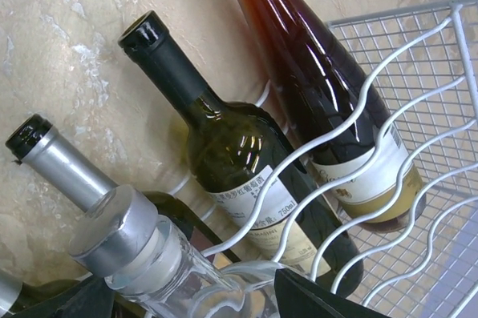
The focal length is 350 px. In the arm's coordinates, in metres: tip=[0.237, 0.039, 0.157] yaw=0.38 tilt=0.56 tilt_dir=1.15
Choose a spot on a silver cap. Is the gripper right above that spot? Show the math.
Silver cap: at (117, 224)
Spot straight below the gripper: (194, 272)
Offset right in the image ≈ -0.032 m
Offset up in the image ≈ 0.034 m
Image right, in the arm's axes = (cos(yaw), sin(yaw)) = (cos(0.38), sin(0.38)) = (0.929, 0.371)
Image up, in the arm's axes = (-sin(yaw), cos(yaw)) = (-0.371, 0.929)
Move = offset right · image right + offset up · image up = -0.032 · (0.929, 0.371) + 0.034 · (-0.371, 0.929) = (-0.042, 0.020) m
Goal = tip + move = (0.237, 0.039) + (-0.042, 0.020) = (0.195, 0.059) m
Length of the move = √((-0.042)² + 0.020²) = 0.047 m
Lined up (within 0.02 m)? 0.047 ≥ 0.02, so no
